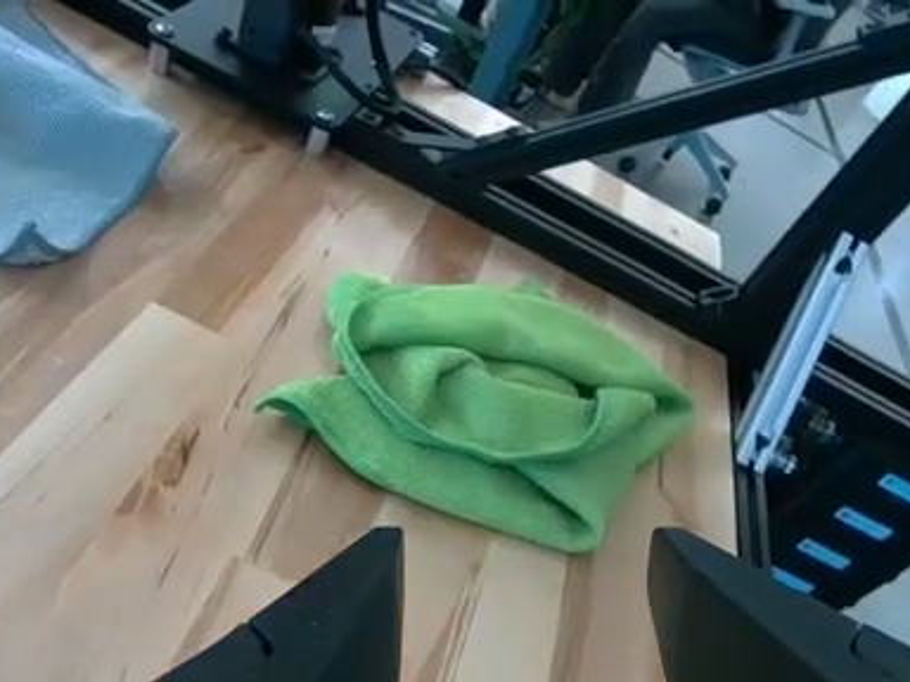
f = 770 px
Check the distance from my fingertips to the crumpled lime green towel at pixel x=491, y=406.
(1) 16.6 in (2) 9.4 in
2
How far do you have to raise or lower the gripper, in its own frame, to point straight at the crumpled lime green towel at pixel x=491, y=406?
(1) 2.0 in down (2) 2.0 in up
1
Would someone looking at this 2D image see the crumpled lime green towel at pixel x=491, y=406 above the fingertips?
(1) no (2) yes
2
